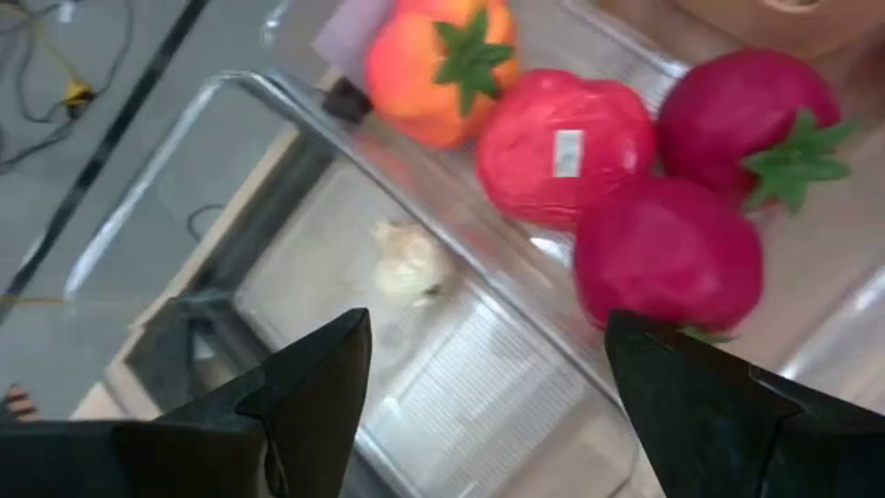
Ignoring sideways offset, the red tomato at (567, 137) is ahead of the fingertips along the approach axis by 3.8 inches.
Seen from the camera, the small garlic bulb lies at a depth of 9.2 inches.
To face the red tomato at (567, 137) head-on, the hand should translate 1.6 inches right and 1.5 inches up.
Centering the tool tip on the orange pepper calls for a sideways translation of 0.5 inches left.
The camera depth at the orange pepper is 8.0 inches.
